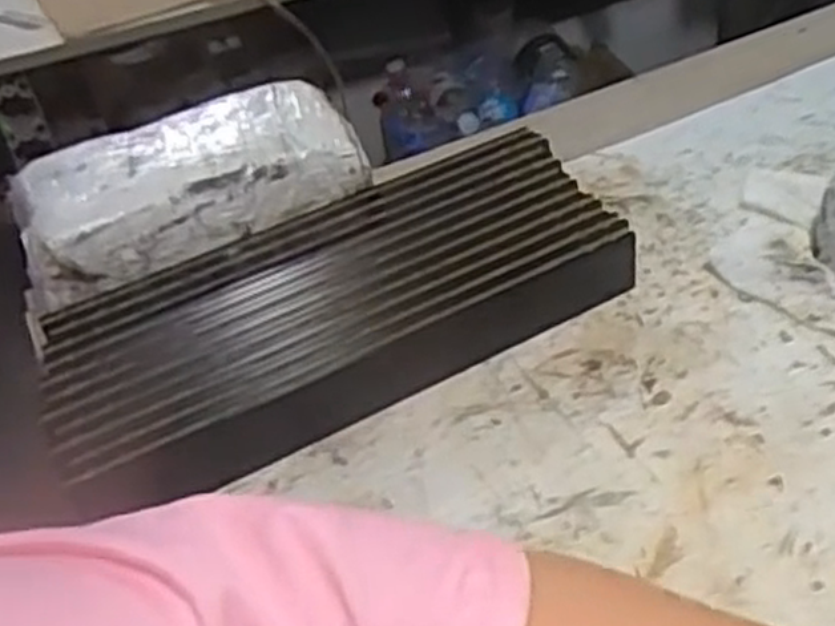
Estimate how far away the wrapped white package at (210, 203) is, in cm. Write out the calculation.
Edge pixels: (24, 251), (351, 126)
Actual size ≈ 26.0 cm
Size in the image = √((351 − 24)² + (251 − 126)²) = 350 px
Focal length ≈ 1040 px
Depth = focal length × actual size / size in the image = 1040 × 26.0 / 350 = 77.3 cm
